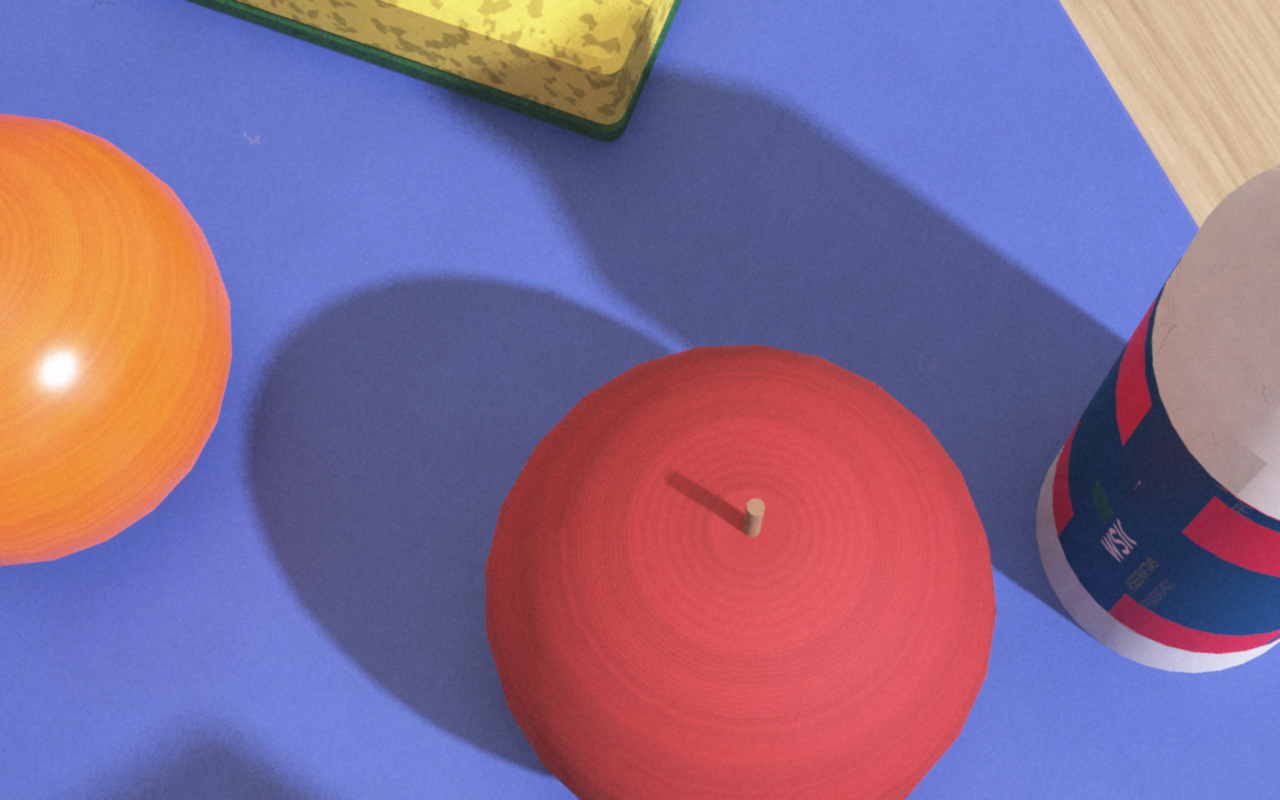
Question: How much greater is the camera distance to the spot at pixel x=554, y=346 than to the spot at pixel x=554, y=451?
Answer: Approx. 7.2 cm.

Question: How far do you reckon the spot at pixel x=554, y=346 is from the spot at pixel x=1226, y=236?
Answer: Approx. 14.4 cm.

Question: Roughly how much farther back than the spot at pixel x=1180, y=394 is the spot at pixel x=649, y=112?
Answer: Approx. 11.9 cm.

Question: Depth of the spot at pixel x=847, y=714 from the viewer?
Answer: Approx. 26.7 cm.

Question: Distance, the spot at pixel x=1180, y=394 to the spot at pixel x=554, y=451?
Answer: Approx. 9.3 cm.

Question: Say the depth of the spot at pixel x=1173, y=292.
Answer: Approx. 26.0 cm.

